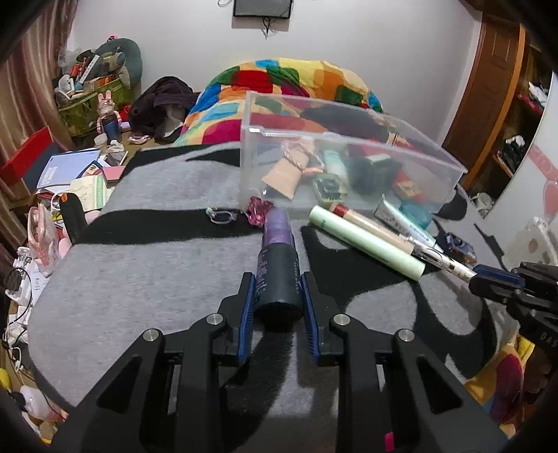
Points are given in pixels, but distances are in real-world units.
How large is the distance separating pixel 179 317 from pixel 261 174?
0.117m

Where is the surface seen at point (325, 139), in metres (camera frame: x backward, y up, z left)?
(-0.145, 0.062, -0.034)

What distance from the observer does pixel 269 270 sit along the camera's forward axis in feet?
0.371

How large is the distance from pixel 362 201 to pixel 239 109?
1.721ft

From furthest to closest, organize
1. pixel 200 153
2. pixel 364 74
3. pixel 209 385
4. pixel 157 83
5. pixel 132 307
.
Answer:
pixel 364 74 → pixel 157 83 → pixel 200 153 → pixel 132 307 → pixel 209 385

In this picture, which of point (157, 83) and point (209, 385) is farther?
point (157, 83)

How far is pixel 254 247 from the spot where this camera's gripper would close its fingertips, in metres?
0.037

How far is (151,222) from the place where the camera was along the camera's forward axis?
0.158 m

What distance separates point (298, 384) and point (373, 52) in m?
2.027

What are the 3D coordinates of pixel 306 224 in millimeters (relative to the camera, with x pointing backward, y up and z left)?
(-182, 1, -23)

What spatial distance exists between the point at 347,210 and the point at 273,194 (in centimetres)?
6.5

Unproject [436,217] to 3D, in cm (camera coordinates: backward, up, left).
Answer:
(-22.3, 1.0, -20.2)

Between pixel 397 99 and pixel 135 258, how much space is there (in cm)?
222.9

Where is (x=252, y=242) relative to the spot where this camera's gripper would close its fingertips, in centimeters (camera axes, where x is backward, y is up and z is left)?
(-3.0, 2.2, 2.0)

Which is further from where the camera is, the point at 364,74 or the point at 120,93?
the point at 364,74

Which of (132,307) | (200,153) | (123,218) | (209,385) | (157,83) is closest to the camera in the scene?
(209,385)

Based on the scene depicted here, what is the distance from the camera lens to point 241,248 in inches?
6.10

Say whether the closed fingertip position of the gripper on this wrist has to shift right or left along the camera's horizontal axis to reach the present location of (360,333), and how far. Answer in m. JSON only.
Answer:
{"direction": "right", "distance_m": 0.030}

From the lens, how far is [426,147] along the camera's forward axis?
0.787ft

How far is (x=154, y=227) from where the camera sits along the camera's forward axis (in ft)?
0.509

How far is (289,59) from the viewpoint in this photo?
0.729 m

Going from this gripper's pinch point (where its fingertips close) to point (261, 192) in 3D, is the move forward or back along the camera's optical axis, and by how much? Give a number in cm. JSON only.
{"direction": "forward", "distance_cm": 4.5}

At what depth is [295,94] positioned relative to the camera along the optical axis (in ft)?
2.363

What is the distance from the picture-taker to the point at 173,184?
0.194 metres

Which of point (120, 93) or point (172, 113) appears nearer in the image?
point (172, 113)

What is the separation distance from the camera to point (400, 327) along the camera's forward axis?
0.116 m

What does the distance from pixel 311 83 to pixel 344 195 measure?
78.8cm
